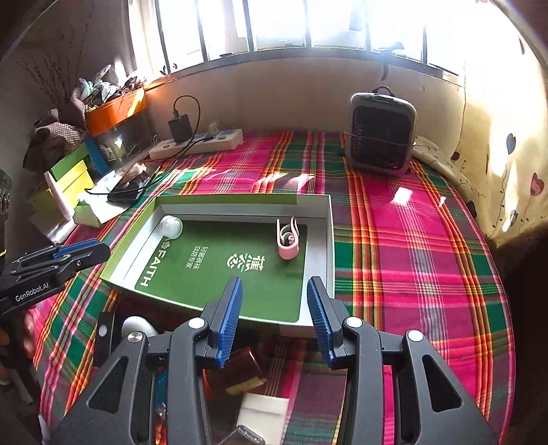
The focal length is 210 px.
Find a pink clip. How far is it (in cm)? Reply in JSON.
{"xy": [286, 237], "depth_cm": 22.4}
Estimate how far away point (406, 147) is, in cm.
26.4
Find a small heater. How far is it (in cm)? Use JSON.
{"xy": [381, 128], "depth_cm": 26.8}
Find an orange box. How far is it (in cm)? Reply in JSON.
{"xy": [109, 115], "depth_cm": 39.1}
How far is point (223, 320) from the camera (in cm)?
8.2
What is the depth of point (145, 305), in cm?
18.8
